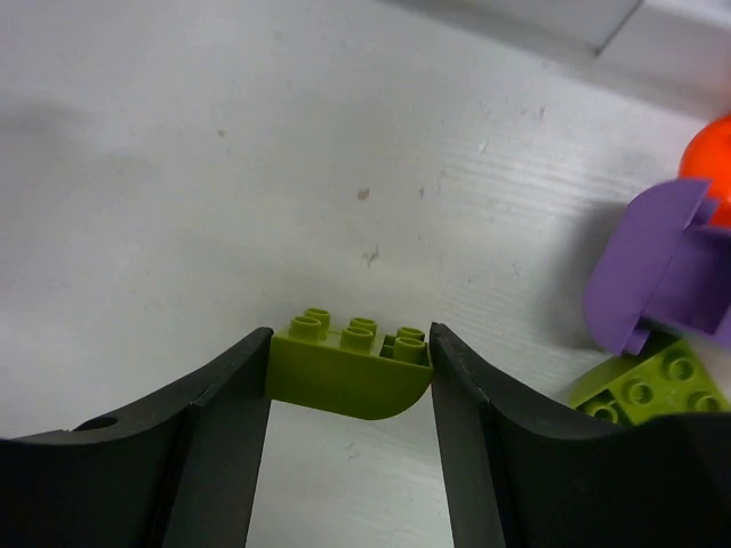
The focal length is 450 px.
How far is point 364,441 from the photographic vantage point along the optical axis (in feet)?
0.660

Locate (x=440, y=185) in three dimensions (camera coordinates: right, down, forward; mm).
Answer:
(30, -38, 189)

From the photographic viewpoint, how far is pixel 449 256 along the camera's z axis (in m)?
0.190

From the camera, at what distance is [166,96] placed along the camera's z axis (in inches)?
8.01

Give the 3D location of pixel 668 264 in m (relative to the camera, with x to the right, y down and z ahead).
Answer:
(0.097, -0.004, 0.143)

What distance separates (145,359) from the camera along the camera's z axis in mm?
214

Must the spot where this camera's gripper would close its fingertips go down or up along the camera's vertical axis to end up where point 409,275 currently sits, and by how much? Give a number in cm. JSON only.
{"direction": "up", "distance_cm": 2.0}

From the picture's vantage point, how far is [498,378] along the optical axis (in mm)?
96

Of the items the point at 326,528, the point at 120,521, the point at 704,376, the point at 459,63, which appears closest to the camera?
the point at 120,521

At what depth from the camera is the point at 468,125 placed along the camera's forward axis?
0.609 feet

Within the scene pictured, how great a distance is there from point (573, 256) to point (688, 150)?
5.9 cm

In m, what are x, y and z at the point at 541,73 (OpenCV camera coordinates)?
(0.070, -0.082, 0.180)

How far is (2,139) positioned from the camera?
8.54 inches

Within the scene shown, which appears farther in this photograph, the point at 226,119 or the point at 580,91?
the point at 226,119

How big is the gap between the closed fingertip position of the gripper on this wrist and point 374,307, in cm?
4.8

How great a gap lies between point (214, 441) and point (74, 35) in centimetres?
21.5

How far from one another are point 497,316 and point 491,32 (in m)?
0.116

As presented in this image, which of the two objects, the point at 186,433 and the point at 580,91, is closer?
the point at 186,433

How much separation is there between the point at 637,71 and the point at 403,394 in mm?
155

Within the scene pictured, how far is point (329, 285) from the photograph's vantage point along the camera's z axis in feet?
0.652

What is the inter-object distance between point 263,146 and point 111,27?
0.092 meters

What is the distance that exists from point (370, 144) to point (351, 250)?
0.151 feet

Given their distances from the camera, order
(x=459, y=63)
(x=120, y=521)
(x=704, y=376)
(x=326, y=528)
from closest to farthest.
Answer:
(x=120, y=521)
(x=704, y=376)
(x=459, y=63)
(x=326, y=528)

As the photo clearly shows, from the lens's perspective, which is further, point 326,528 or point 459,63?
point 326,528

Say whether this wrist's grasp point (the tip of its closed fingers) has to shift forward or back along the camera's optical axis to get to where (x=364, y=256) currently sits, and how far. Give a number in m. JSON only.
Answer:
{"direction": "forward", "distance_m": 0.046}

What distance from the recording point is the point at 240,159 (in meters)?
0.201

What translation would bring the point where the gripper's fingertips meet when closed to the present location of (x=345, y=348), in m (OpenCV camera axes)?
(-0.001, 0.001, -0.021)
